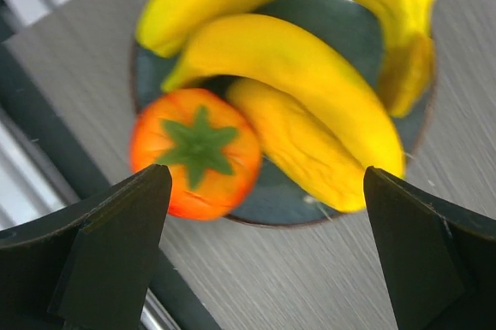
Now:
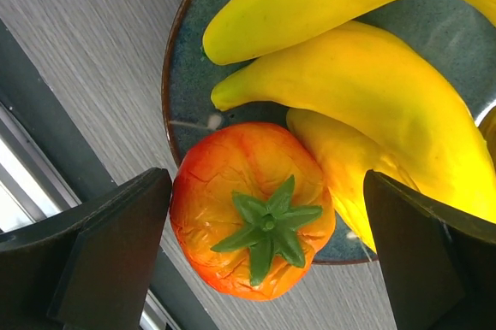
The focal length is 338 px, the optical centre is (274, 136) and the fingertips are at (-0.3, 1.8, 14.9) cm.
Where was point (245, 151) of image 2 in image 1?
[172, 101]
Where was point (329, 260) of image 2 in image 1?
[292, 223]
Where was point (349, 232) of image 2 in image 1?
[306, 196]
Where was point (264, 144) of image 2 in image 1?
[184, 94]
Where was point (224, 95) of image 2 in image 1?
[171, 82]
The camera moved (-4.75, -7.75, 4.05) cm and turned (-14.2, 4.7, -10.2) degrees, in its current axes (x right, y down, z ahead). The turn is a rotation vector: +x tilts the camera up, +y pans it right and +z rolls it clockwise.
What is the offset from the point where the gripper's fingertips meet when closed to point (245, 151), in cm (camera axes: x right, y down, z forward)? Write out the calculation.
Match in image 1: (172, 101)
Lens distortion: small
With the camera's turn undone = (172, 101) rotated by (14.2, -4.7, 10.2) degrees = (149, -12)
Shift in y = -12 - 151 = -163 px
Pixels from centre = -12 - 136 = -148 px
Depth = (focal length * move down - pixels from centre * move ahead) / shift = (338 * (-7.75) - (-148) * 4.05) / (-163) = (-2619.5 - (-599.4)) / (-163) = -2020.1 / (-163) = 12.4 cm
Right of the camera = (x - centre x) * depth / focal length = (245 - 274) * 12.4 / 338 = -1.1 cm
Down from the camera = (y - centre y) * depth / focal length = (151 - 136) * 12.4 / 338 = 0.6 cm
From the fingertips = (right, down, depth) - fingertips = (-1.1, 0.6, 12.4) - (-0.3, 1.8, 14.9) = (-0.8, -1.2, -2.5) cm
Would closing now pinch that exact spot? no
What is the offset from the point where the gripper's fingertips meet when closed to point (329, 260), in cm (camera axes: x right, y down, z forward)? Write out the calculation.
Match in image 1: (292, 223)
Lens distortion: small
With the camera's turn undone = (292, 223) rotated by (14.2, -4.7, 10.2) degrees = (256, 137)
Shift in y = 137 - 260 = -123 px
Pixels from centre = 137 - 136 = 1 px
Depth = (focal length * move down - pixels from centre * move ahead) / shift = (338 * (-7.75) - 1 * 4.05) / (-123) = (-2619.5 - 4.05) / (-123) = -2623.55 / (-123) = 21.3 cm
Right of the camera = (x - centre x) * depth / focal length = (329 - 274) * 21.3 / 338 = 3.5 cm
Down from the camera = (y - centre y) * depth / focal length = (260 - 136) * 21.3 / 338 = 7.8 cm
From the fingertips = (right, down, depth) - fingertips = (3.5, 7.8, 21.3) - (-0.3, 1.8, 14.9) = (3.8, 6.0, 6.4) cm
Would closing now pinch that exact spot? no
